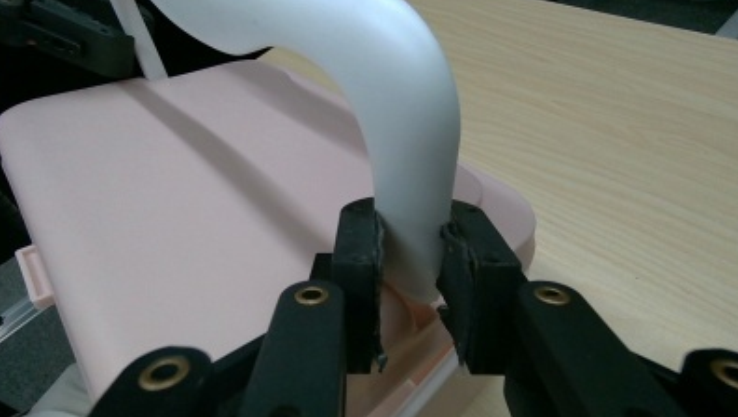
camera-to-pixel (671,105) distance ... 36.6 cm.
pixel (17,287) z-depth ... 124.0 cm.
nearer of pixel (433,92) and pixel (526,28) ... Pixel (433,92).
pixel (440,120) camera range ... 7.8 cm.
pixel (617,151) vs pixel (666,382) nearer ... Pixel (666,382).
